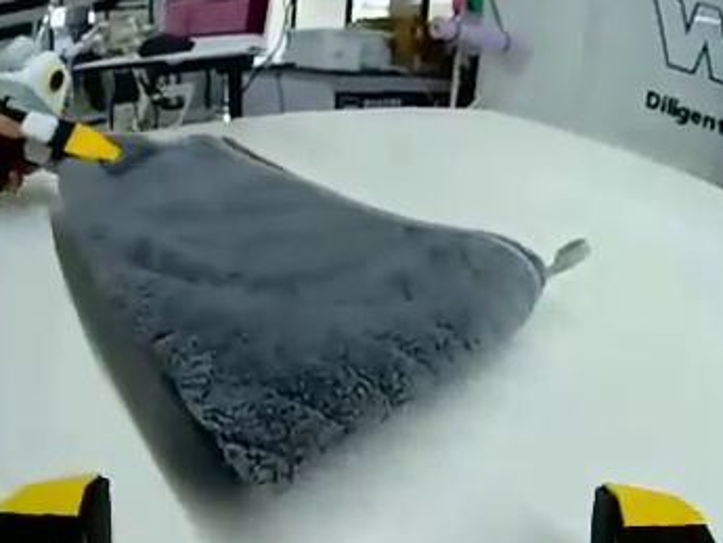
Operator: Depth estimate for the spot at pixel (x=596, y=479), please.
Robot: 13.6 cm
Operator: How far does the camera sit from the spot at pixel (x=19, y=160)?
Robot: 32.3 cm
Operator: the spot at pixel (x=141, y=149) or the spot at pixel (x=497, y=411) nearer to camera
Robot: The spot at pixel (x=497, y=411)
